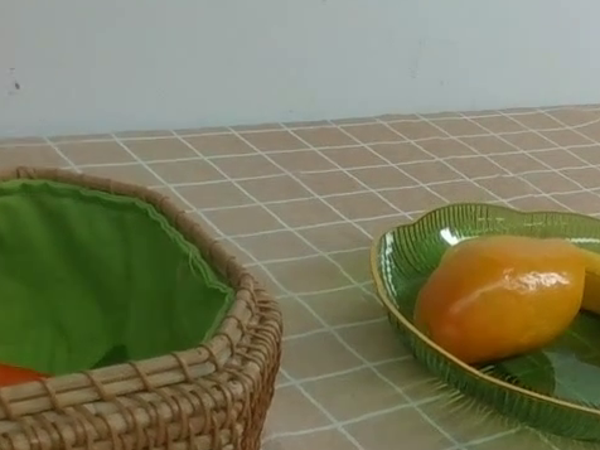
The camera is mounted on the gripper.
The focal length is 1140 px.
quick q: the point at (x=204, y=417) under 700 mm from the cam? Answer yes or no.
Yes.
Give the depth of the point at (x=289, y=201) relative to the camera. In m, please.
0.749
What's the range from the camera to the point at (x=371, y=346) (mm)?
592
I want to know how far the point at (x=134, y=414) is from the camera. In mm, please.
342
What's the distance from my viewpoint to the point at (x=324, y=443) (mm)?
512
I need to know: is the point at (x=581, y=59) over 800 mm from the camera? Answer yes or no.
Yes.
